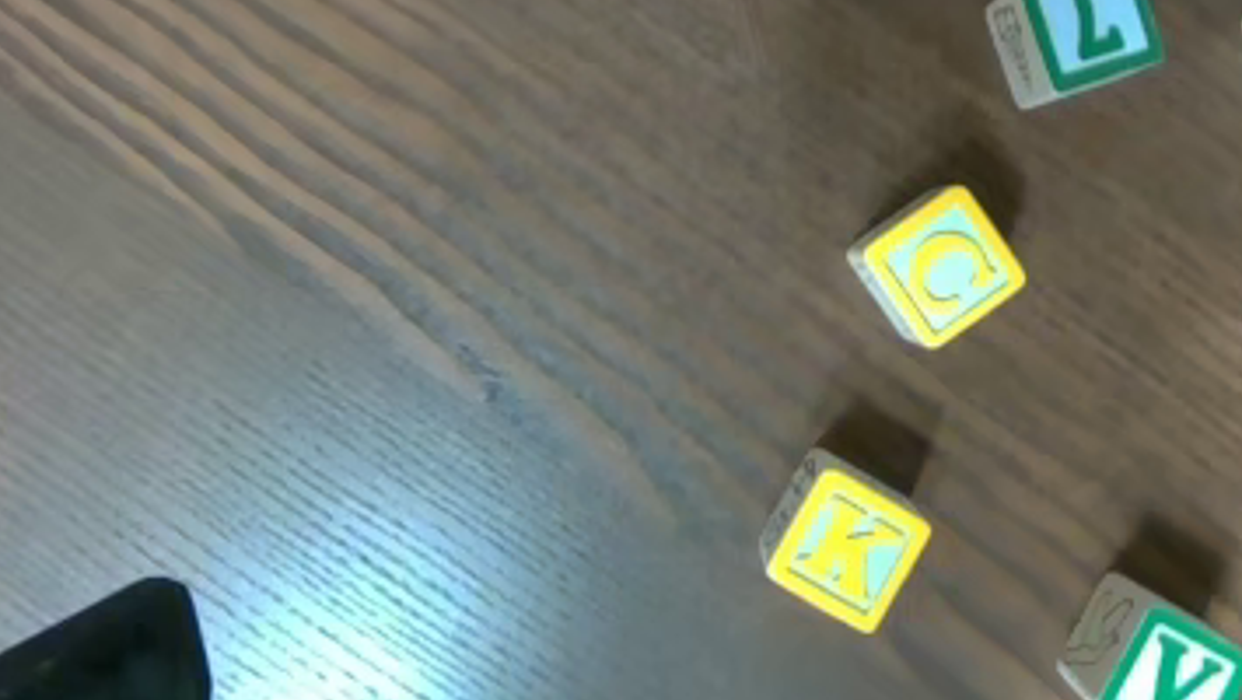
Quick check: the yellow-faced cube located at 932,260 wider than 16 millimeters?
Yes.
